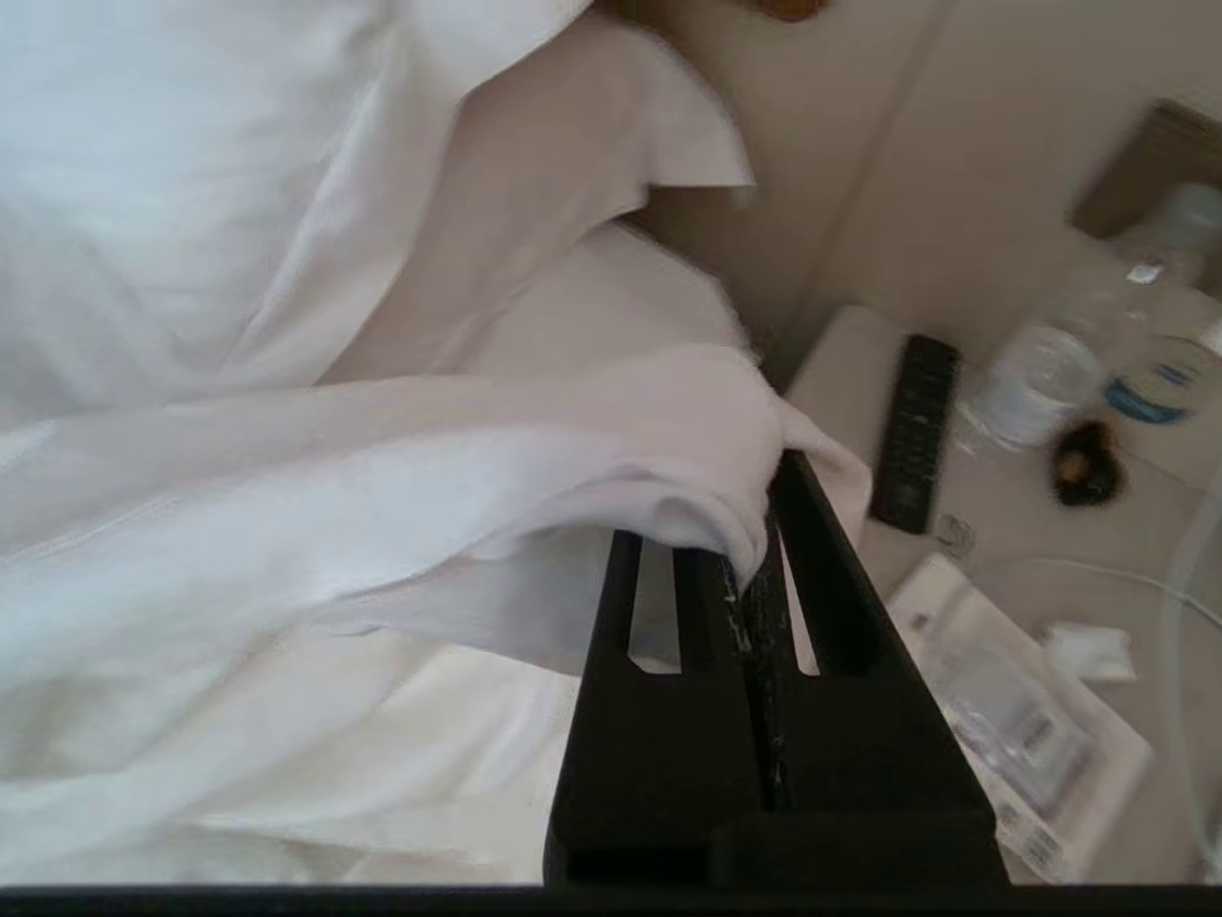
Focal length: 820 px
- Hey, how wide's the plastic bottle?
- ~6.5 cm
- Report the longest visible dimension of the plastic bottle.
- ~21.3 cm
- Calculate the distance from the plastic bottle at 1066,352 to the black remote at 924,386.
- ~10.7 cm
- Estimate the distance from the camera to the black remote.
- ~62.5 cm
